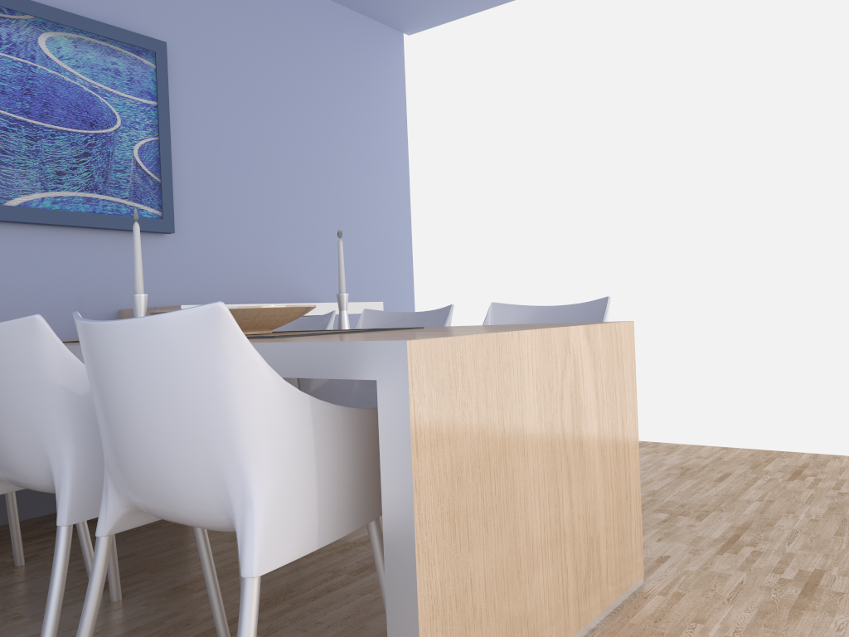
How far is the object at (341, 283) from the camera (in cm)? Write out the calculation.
Edges: (341, 230), (343, 329)
True size: about 33.7 cm
Apparent size = sqrt((343 - 341)^2 + (329 - 230)^2) = 99 px
Focal length: about 740 px
Distance = focal length * true size / apparent size = 740 * 33.7 / 99 = 251.9 cm
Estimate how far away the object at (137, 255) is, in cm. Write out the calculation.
Edges: (137, 209), (137, 317)
True size: about 27.9 cm
Apparent size = 317 - 209 = 108 px
Distance = focal length * true size / apparent size = 740 * 27.9 / 108 = 191.2 cm
